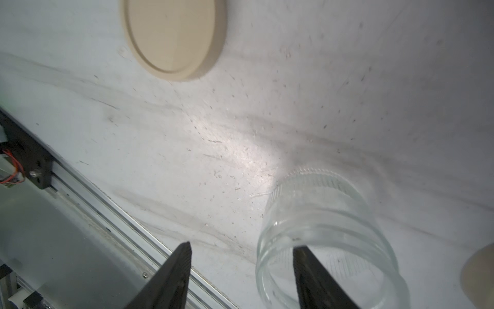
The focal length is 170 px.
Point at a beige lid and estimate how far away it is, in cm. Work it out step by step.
Pixel: (175, 31)
Opposite edges: (127, 40), (224, 40)
Apparent span = 224 - 127 = 97 px
True span ≈ 7.5 cm
Depth = focal length × true span / apparent span = 170 × 7.5 / 97 = 13.1 cm
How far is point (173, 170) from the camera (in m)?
0.187
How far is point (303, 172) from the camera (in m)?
0.147
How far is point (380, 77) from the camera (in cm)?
11.3
